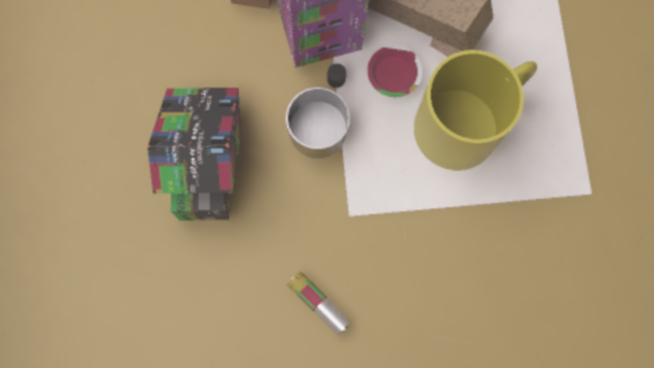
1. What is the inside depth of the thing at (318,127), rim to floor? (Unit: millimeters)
Approx. 38 mm
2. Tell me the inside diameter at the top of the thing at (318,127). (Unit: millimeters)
Approx. 56 mm
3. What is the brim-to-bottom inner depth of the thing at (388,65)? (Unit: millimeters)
Approx. 9 mm
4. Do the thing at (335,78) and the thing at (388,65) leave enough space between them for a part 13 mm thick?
Yes
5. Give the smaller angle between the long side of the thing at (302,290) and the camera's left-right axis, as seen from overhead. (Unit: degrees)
Approx. 44 degrees
